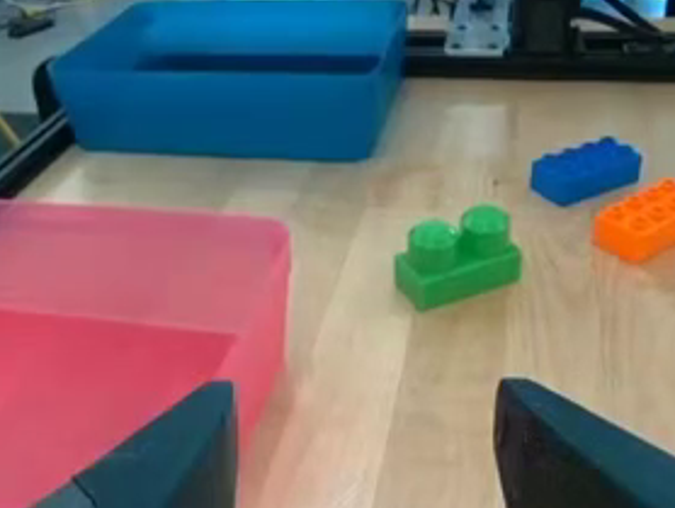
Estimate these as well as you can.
The small green studded brick at column 460, row 263 is fixed in place; which horizontal direction should the blue block at column 588, row 171 be shifted to reach it? Answer in JSON.
=> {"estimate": "left"}
Would the small green studded brick at column 460, row 263 be too wide for fingers opened to 20 millimetres? Answer in JSON.
=> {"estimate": true}
Starting at the small green studded brick at column 460, row 263 in the picture, would you move down or up to reach the blue block at column 588, row 171? Answer in JSON.
=> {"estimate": "up"}
